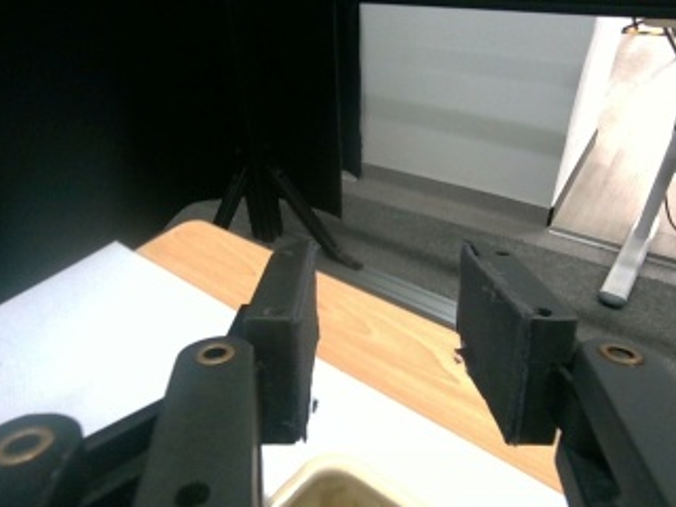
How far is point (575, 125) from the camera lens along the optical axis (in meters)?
1.447

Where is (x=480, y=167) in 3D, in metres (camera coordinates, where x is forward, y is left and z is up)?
(1.608, -0.504, 0.302)

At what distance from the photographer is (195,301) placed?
0.413 m

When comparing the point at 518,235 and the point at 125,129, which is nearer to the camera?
the point at 125,129

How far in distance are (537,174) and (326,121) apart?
0.728m

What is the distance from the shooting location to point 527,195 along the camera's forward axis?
5.121 feet

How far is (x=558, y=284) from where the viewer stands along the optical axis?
52.88 inches

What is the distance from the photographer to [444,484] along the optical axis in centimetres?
26.9

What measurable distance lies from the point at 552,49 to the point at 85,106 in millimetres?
1195

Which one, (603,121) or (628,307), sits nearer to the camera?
(628,307)

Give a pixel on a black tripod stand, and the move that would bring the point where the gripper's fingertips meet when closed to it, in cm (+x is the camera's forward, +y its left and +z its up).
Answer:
(265, 199), offset (137.9, 24.5, 18.0)

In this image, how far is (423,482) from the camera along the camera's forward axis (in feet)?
0.889

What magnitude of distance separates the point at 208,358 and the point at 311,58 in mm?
1241

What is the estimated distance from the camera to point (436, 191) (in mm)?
1753

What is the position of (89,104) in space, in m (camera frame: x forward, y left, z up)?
(0.881, 0.473, 0.284)

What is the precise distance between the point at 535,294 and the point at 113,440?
68 millimetres

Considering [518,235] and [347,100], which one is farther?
[347,100]

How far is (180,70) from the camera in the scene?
1066 millimetres
